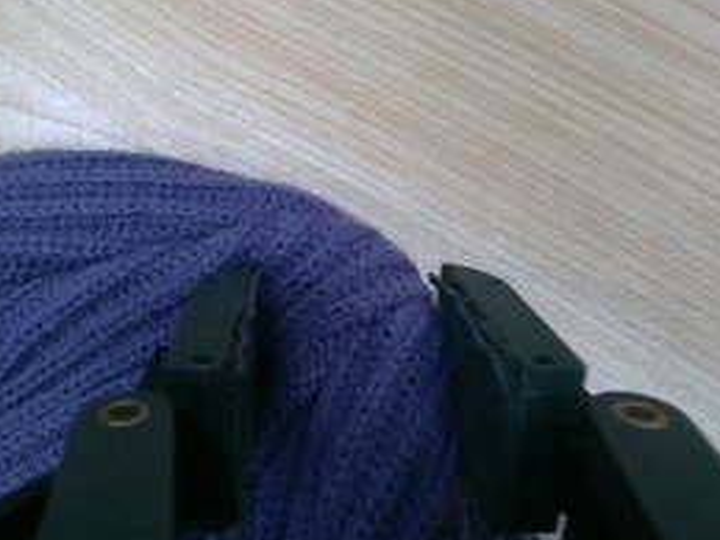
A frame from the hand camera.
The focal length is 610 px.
1. What's nearer the camera in this picture, the point at (54, 135) or the point at (20, 321)? Reply in plain English.
For the point at (54, 135) versus the point at (20, 321), closer to the camera is the point at (20, 321).
2. Of the point at (309, 15) and the point at (232, 335), which has the smaller depth? Reply in plain English.
Of the point at (309, 15) and the point at (232, 335), the shallower in depth is the point at (232, 335).
3. Give the depth of the point at (351, 471) relative to the camera. Answer in cm. Reply in plain English.
Measured from the camera, the point at (351, 471) is 8.4cm away.
4. From the point at (351, 471), how far is the point at (232, 335), in cm? Reply in plain English.
The vector from the point at (351, 471) to the point at (232, 335) has a length of 2.6cm.
5. How far back from the lens is the point at (343, 176), in cm? Reply in plain English.
The point at (343, 176) appears at a camera distance of 12.4cm.
